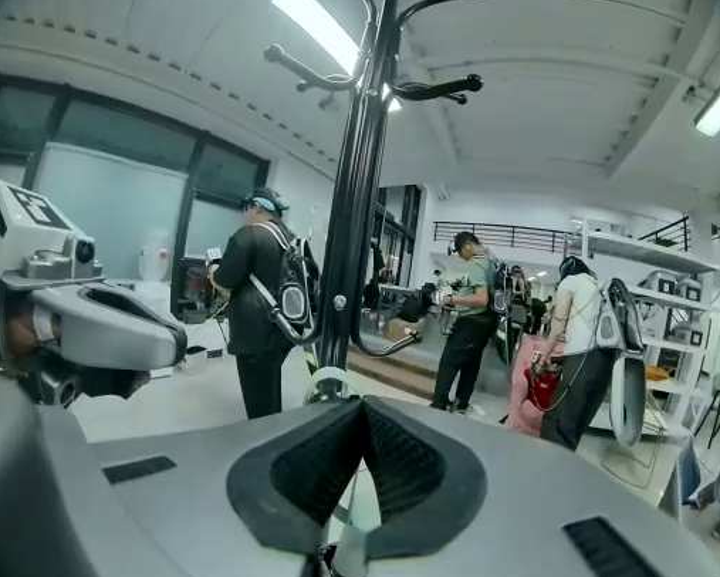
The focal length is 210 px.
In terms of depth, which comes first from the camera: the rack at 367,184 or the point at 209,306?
rack at 367,184

